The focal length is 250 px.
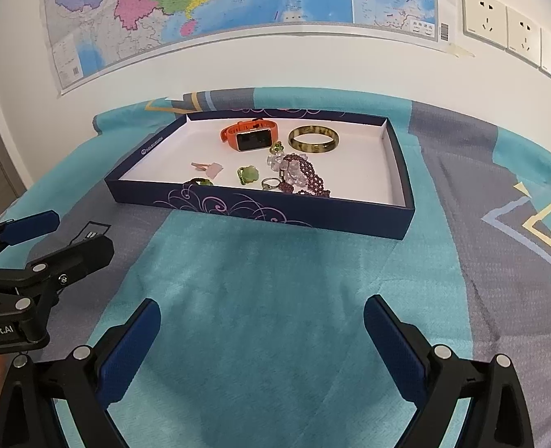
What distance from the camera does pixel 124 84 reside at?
0.427 m

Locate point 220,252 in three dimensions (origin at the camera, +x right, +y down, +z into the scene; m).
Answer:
(-0.041, 0.021, 0.183)

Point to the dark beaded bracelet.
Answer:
(306,178)

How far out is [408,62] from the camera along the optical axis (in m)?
0.285

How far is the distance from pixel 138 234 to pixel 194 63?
1.144ft

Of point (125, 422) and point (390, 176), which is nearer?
point (125, 422)

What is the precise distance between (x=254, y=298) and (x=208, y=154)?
0.208m

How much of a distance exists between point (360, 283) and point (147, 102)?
1.674ft

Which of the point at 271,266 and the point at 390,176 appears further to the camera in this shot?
the point at 390,176

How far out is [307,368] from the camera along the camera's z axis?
11.8 cm

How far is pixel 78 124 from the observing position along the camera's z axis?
21.05 inches

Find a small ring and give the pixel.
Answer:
(270,184)

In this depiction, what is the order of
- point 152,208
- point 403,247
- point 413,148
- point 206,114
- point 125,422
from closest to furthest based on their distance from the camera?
point 125,422
point 403,247
point 152,208
point 413,148
point 206,114

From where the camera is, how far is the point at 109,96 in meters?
0.453

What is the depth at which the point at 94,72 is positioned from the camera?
41.1 cm

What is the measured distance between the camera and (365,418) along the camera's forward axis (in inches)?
3.66

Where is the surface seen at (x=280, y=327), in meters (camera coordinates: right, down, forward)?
(0.003, 0.060, 0.138)

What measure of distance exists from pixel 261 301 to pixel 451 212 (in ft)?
0.627

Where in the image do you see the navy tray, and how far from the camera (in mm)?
(259, 209), 196 mm

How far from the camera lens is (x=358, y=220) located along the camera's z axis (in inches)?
6.94
